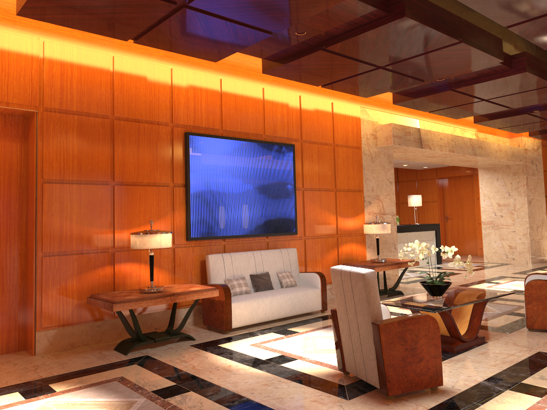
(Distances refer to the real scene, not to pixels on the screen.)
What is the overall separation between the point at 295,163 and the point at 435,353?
4.46 meters

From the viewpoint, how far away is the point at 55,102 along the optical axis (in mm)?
5320

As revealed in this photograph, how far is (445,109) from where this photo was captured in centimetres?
859

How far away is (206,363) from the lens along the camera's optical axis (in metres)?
4.57

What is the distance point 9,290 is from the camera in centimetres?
521

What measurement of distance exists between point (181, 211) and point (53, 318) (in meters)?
1.97

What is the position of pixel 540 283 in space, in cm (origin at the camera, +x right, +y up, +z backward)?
(305, -111, -540)

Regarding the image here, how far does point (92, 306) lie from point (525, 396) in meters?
4.38

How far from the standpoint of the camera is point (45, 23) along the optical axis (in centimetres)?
534

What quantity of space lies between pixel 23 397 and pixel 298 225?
4.67 metres

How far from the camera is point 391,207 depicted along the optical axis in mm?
9434

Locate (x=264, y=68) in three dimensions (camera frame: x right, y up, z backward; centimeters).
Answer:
(-12, 153, -615)

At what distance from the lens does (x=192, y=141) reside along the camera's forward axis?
6.39 metres

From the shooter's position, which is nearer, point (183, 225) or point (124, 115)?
point (124, 115)

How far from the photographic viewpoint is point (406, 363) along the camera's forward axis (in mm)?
3561

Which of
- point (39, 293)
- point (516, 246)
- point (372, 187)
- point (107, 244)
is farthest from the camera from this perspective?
point (516, 246)

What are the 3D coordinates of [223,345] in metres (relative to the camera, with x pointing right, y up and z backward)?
(-0.56, -1.77, -5.25)

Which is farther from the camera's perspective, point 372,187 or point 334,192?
point 372,187

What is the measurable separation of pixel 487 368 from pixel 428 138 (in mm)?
6371

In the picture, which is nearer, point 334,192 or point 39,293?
point 39,293

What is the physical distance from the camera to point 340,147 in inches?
335

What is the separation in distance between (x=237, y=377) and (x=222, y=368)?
32cm

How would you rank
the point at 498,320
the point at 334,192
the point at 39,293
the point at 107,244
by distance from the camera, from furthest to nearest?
the point at 334,192 > the point at 498,320 > the point at 107,244 > the point at 39,293
